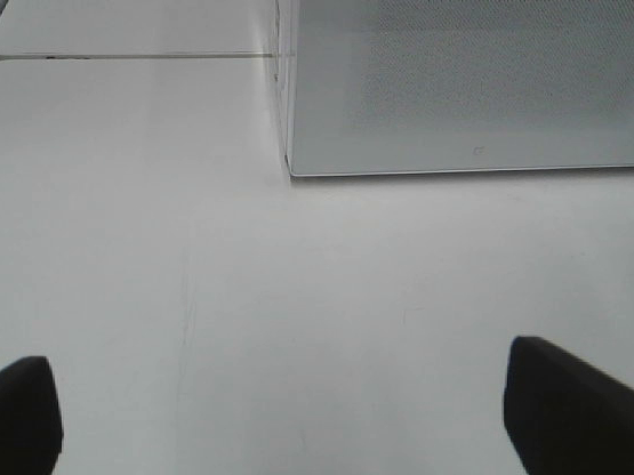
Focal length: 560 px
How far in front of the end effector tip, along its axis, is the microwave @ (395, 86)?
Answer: 386 mm.
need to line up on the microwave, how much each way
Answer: Right by 97 mm / up by 32 mm.
